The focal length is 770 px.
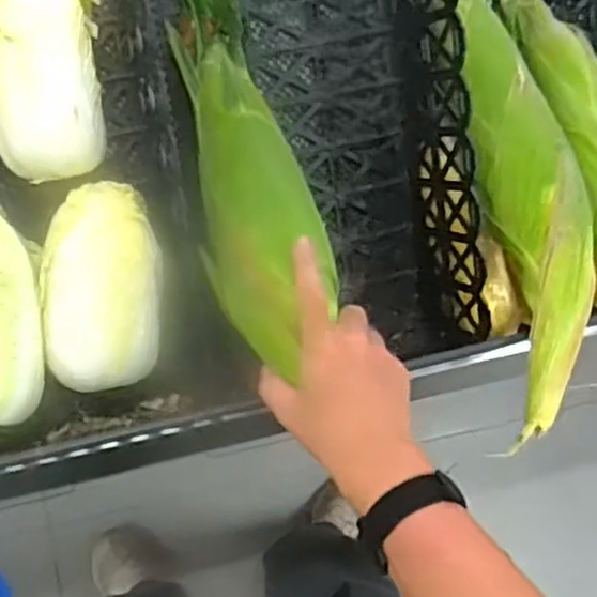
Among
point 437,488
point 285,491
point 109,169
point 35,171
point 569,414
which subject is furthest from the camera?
point 569,414

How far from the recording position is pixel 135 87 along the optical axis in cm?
66.5

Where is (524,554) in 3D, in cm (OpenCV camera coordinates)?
(43.2, 49.3, 149.6)

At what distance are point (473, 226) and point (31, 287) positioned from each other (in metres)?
0.361

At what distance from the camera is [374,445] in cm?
52.5

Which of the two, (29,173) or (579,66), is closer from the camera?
(29,173)

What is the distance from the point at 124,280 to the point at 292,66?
0.834ft

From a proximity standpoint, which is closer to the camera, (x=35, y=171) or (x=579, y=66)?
(x=35, y=171)

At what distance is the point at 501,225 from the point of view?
664 mm

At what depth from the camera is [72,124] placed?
574 mm

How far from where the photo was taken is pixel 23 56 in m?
0.549

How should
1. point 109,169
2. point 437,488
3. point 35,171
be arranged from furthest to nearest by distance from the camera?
point 109,169, point 35,171, point 437,488

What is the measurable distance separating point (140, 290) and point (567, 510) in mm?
1191

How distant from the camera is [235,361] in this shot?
2.376 feet

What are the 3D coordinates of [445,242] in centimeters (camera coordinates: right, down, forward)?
(13.0, -4.9, 71.6)

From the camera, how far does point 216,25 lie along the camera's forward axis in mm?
659

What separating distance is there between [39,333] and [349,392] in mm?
246

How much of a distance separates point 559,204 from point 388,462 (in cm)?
26.4

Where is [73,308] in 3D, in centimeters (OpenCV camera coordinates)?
(-17.4, 0.8, 58.5)

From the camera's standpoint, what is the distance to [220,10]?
2.147 ft

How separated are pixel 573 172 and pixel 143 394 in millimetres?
417

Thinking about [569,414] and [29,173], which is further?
[569,414]

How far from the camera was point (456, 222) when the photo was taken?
0.688m
